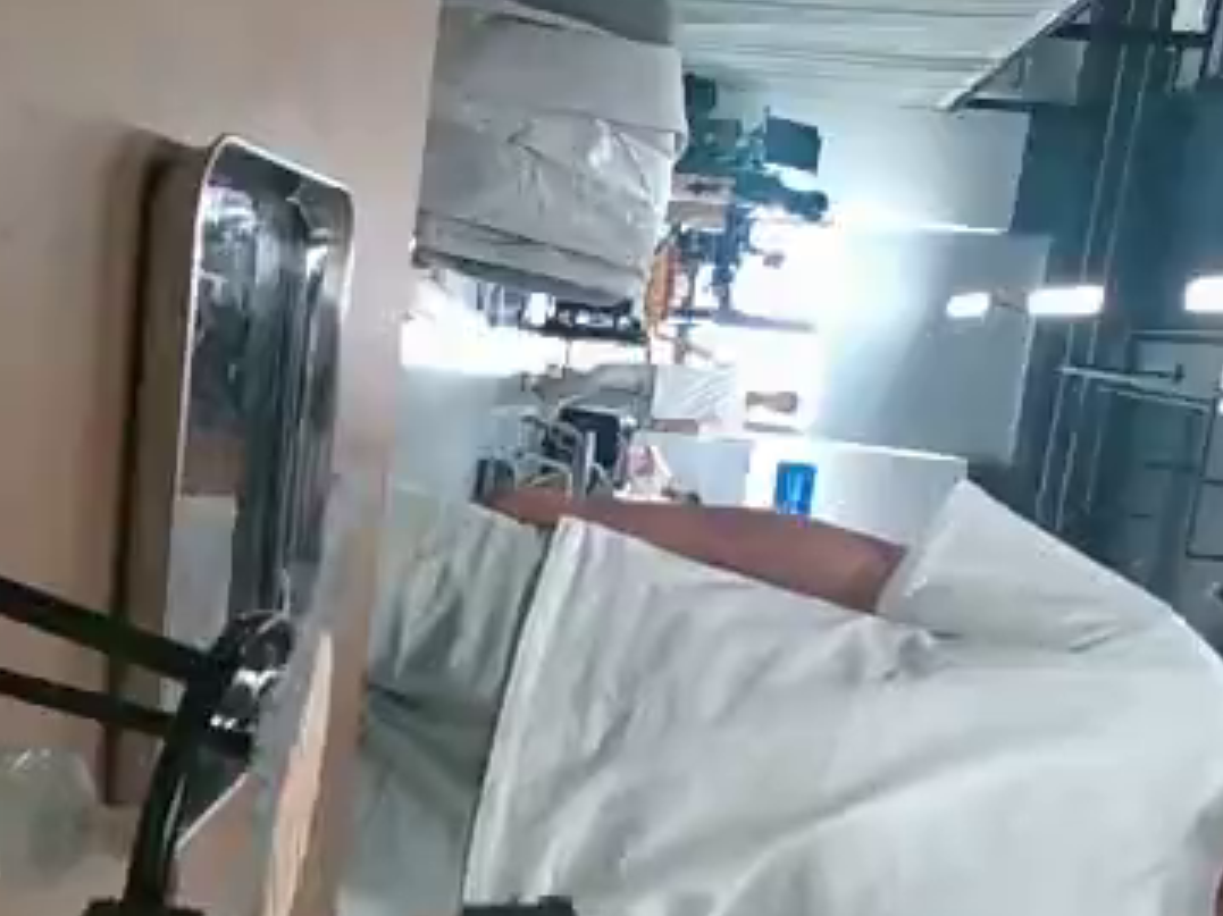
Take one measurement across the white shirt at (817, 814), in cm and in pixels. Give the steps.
Actual span ≈ 52.7 cm
Edges: (490, 764), (1218, 877)
Apparent span = √((1218 - 490)² + (877 - 764)²) = 737 px
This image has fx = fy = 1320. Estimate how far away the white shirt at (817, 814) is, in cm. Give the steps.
Distance from the camera = focal length × actual span / apparent span = 1320 × 52.7 / 737 = 94.4 cm
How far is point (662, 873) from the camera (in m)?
0.970
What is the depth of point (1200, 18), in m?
5.249
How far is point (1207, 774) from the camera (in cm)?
94.8
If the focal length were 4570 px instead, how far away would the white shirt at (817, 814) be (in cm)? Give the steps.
Distance from the camera = focal length × actual span / apparent span = 4570 × 52.7 / 737 = 326.8 cm
